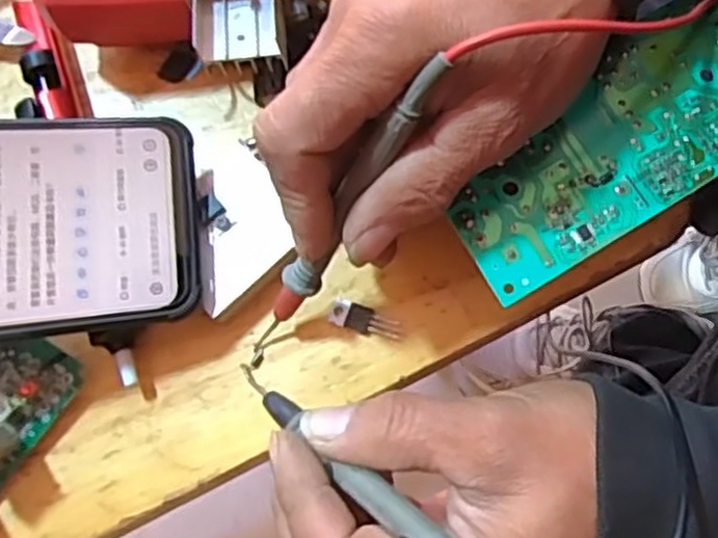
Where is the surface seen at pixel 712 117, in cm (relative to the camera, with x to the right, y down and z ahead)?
(13.8, -5.8, 26.9)

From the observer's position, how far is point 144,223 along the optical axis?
29.1cm

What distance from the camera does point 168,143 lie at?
0.297 m

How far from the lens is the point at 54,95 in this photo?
1.067ft

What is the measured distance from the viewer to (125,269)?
286mm

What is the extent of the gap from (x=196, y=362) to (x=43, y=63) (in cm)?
14.1

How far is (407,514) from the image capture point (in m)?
0.241

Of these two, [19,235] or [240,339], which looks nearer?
[19,235]

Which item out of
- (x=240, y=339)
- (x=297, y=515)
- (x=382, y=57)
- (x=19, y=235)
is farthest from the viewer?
(x=240, y=339)

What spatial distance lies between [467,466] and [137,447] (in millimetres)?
131

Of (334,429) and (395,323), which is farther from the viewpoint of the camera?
(395,323)

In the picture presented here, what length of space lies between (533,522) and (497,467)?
0.019 metres

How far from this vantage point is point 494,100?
223mm

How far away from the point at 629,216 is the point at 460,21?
103 mm

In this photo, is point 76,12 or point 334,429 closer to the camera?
point 334,429

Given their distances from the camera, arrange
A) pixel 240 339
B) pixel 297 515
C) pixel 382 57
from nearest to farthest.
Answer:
pixel 382 57 → pixel 297 515 → pixel 240 339

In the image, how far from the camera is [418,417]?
246 millimetres

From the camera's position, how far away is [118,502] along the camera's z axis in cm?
30.2

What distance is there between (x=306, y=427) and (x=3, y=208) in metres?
0.129

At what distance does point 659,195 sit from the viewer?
0.867ft

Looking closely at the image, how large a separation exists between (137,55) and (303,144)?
154 mm

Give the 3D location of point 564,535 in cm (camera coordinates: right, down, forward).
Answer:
(6.4, 8.0, 23.4)

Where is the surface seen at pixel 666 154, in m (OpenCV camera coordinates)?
(0.118, -0.043, 0.268)
